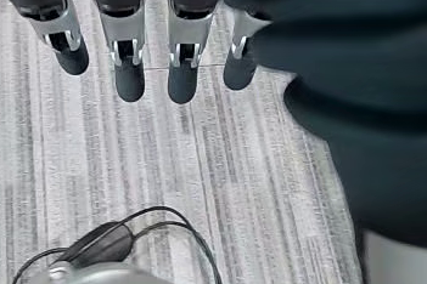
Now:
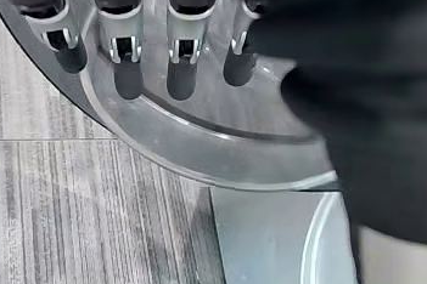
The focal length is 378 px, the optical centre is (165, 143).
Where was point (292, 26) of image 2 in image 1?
on the gripper
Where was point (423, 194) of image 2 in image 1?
on the gripper
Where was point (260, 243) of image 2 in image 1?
out of view
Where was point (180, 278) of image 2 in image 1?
hidden
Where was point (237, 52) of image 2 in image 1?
on the gripper
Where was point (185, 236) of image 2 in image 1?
hidden
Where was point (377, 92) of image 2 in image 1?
on the gripper
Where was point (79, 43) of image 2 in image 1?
on the gripper
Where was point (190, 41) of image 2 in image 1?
on the gripper
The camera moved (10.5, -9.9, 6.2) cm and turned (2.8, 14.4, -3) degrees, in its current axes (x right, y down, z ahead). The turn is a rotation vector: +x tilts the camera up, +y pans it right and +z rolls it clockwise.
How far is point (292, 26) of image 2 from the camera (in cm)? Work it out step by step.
Match in image 1: it moves with the camera, so can't triangulate
Depth by eye ≈ 6.4 cm
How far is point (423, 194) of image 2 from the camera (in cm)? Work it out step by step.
Match in image 1: it moves with the camera, so can't triangulate
Depth by eye ≈ 6.3 cm
